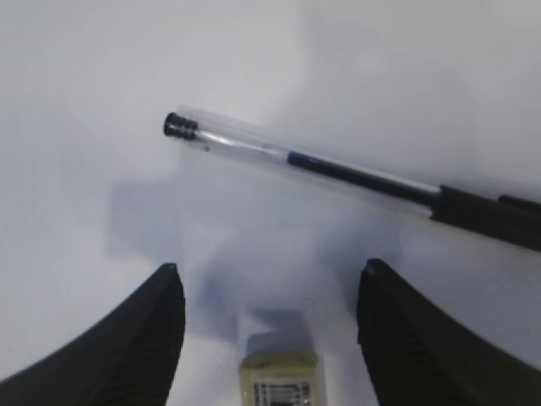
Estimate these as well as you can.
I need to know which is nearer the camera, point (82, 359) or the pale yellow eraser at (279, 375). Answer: point (82, 359)
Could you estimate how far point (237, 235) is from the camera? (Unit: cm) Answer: 13 cm
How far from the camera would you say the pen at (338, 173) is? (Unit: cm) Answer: 12 cm
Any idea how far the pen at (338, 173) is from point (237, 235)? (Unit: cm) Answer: 4 cm
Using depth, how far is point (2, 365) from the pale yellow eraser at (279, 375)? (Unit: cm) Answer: 10 cm
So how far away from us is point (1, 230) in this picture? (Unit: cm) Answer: 15 cm
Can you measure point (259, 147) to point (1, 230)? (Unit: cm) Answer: 10 cm
